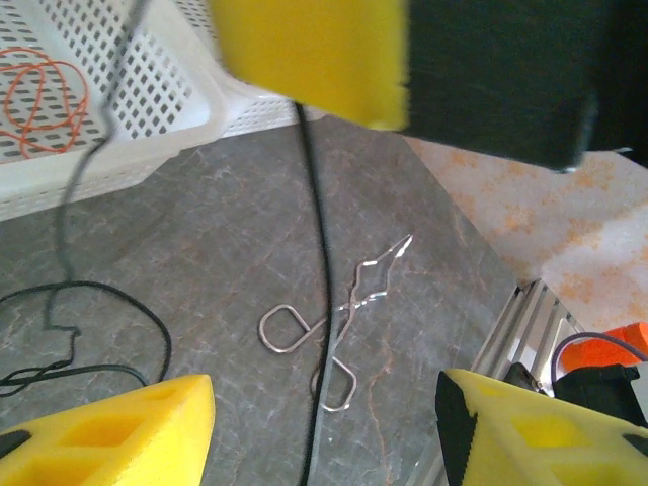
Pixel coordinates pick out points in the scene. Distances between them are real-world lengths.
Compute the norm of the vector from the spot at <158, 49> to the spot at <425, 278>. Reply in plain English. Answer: In the real scene, the spot at <158, 49> and the spot at <425, 278> are separated by 14.8 inches, point to point.
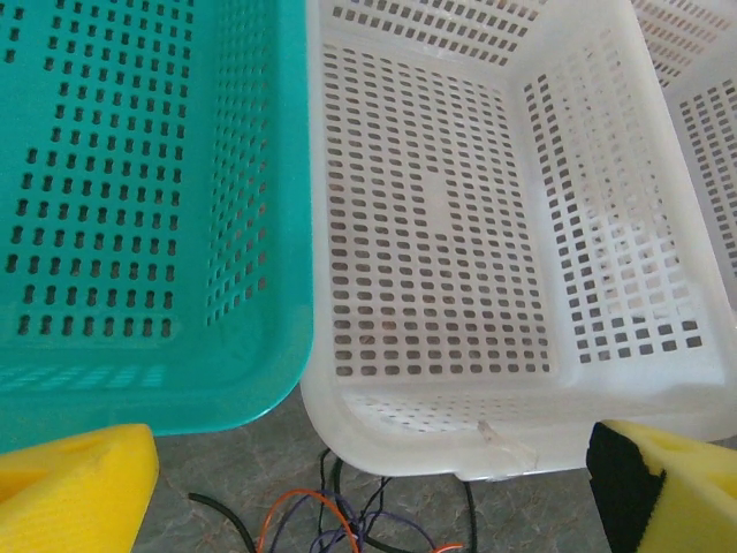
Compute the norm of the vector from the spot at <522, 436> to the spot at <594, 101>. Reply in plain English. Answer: In the real scene, the spot at <522, 436> and the spot at <594, 101> are separated by 10.5 inches, point to point.
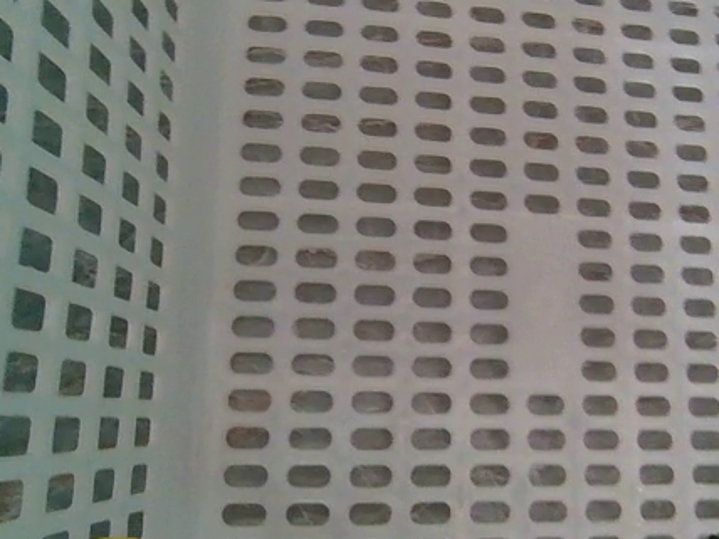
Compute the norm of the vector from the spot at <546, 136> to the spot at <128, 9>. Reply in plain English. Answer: In the real scene, the spot at <546, 136> and the spot at <128, 9> are separated by 4.5 inches, point to point.
